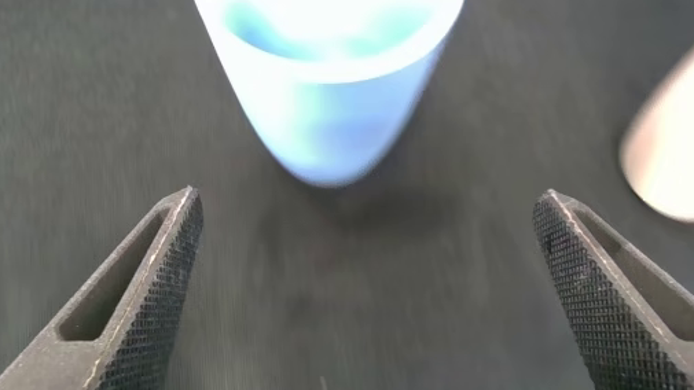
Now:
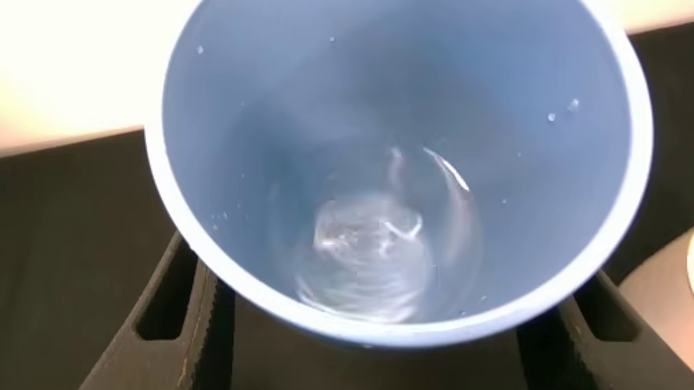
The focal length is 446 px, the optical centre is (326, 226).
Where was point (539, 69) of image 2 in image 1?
out of view
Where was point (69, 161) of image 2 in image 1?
out of view
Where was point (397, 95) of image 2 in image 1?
out of view
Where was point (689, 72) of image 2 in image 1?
out of view
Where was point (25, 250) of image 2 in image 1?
out of view
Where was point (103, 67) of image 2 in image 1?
out of view
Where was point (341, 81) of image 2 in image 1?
out of view
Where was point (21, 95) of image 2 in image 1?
out of view
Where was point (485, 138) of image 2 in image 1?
out of view
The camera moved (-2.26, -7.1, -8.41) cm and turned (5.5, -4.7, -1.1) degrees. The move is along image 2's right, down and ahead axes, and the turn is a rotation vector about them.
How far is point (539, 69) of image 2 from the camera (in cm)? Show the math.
Same point in image 1: out of view, so can't triangulate
Estimated depth ≈ 9.6 cm
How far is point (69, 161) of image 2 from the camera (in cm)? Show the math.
Same point in image 1: out of view, so can't triangulate
Estimated depth ≈ 38.1 cm
